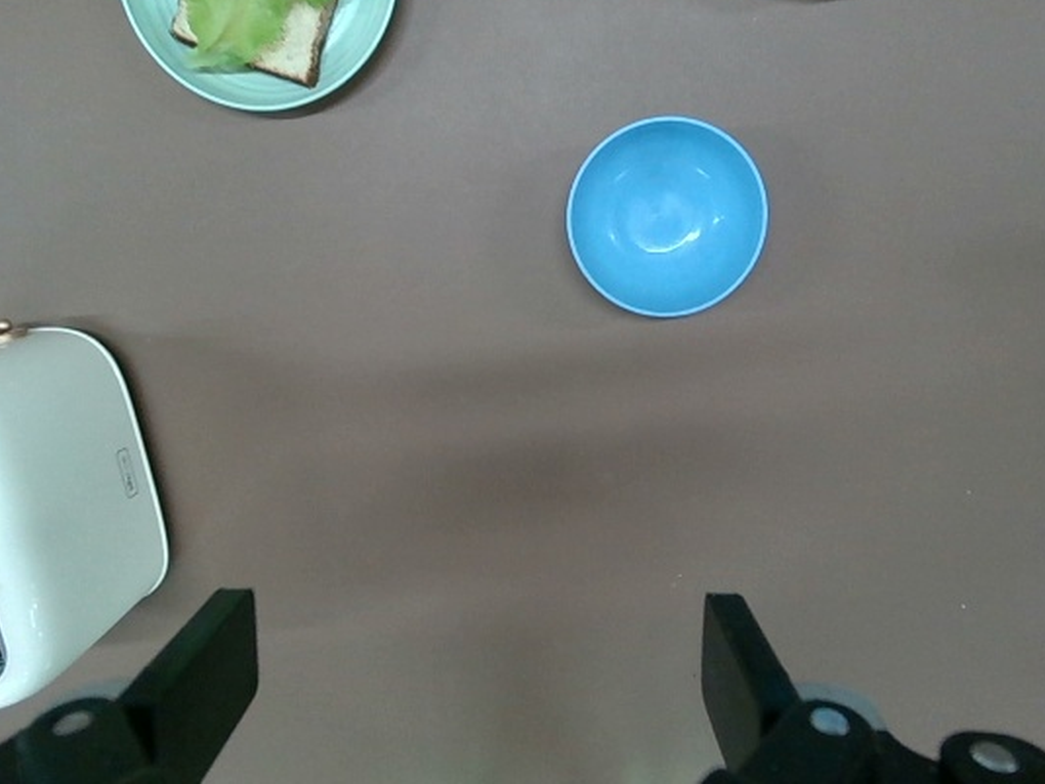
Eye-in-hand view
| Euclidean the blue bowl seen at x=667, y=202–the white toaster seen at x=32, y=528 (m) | 0.467 |
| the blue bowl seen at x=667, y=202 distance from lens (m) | 0.547 |
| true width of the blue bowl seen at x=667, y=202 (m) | 0.136 |
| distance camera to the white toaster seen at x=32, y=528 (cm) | 46.3 |
